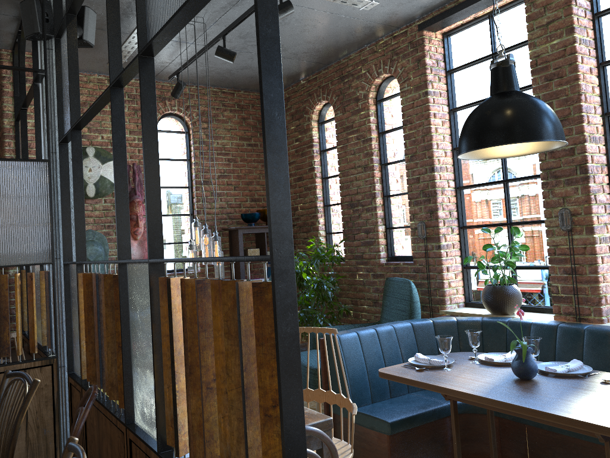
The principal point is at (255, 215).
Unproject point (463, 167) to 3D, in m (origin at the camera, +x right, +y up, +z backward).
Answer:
(1.79, 0.41, -4.51)

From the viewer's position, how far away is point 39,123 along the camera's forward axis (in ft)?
11.9

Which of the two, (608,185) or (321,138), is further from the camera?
(321,138)

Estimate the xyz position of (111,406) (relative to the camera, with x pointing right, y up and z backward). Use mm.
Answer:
(-587, -780, -2147)

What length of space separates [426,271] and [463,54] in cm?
188

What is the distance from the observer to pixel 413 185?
464cm

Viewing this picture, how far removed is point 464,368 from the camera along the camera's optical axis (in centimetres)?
307

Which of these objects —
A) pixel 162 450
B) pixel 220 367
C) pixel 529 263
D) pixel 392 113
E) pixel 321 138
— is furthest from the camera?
pixel 321 138

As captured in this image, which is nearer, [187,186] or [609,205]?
[609,205]

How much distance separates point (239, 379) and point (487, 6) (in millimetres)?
4000

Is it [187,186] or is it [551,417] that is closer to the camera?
[551,417]

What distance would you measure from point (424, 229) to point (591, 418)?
8.06ft

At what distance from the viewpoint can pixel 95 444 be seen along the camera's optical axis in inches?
92.4

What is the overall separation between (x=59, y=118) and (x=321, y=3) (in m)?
2.32

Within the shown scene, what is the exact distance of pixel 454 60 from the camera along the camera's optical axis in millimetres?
4570

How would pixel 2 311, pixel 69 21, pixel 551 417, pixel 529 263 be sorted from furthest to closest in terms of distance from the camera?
pixel 529 263
pixel 2 311
pixel 69 21
pixel 551 417

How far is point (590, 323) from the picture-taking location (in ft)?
11.1

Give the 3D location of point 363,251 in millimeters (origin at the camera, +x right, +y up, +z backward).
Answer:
(1070, -361, -5203)

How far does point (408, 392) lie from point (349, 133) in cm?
265

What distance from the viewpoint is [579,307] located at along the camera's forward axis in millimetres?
3435

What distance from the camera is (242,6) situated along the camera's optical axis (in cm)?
411

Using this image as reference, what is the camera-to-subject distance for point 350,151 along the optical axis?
5.33 m

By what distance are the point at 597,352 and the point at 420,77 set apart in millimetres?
2523
